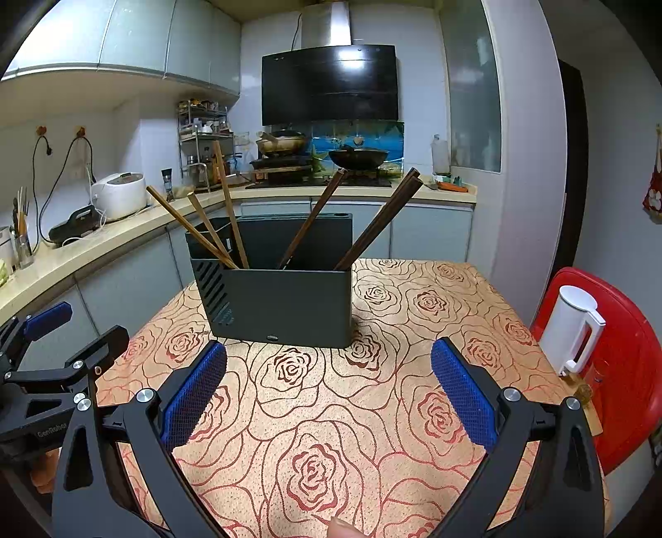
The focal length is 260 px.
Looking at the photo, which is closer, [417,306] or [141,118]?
[417,306]

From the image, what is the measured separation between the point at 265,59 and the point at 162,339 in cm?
170.1

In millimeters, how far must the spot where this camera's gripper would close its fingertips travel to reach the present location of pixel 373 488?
154

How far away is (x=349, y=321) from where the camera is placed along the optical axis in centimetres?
31.5

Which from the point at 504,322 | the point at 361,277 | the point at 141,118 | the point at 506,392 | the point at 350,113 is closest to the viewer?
the point at 506,392

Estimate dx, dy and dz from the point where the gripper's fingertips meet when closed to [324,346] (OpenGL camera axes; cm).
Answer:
(-0.6, -6.2, -20.1)

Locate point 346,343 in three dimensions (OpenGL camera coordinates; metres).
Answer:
(0.024, -0.094, -0.327)

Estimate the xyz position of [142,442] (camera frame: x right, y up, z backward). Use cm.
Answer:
(-5.2, -4.7, -4.4)

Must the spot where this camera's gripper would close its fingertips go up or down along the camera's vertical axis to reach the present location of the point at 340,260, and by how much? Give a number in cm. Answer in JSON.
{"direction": "up", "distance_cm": 5.0}

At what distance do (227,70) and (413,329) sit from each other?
5.985 feet

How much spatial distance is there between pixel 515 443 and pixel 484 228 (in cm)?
104.9

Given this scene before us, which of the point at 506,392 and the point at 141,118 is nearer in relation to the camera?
the point at 506,392

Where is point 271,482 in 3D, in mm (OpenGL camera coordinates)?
(-49, -183, -161)

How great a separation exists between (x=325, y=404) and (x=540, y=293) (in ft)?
3.482

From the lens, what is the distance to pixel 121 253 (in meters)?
0.595

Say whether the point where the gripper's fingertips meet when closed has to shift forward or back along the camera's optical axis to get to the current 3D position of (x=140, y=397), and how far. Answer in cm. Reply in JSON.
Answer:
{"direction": "back", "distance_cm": 6.9}

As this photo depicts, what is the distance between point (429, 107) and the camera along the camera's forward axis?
1265 mm

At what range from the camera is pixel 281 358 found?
31.3 centimetres

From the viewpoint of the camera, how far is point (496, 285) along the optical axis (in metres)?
0.838

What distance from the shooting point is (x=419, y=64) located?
3.756 feet

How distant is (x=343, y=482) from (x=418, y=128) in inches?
66.43

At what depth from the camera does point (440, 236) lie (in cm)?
107.4

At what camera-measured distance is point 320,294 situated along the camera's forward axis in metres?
0.295

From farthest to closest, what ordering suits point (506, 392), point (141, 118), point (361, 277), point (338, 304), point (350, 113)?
point (350, 113) → point (141, 118) → point (361, 277) → point (338, 304) → point (506, 392)

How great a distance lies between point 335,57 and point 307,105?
371mm

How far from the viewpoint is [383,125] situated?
1376mm

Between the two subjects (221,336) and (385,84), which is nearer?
(221,336)
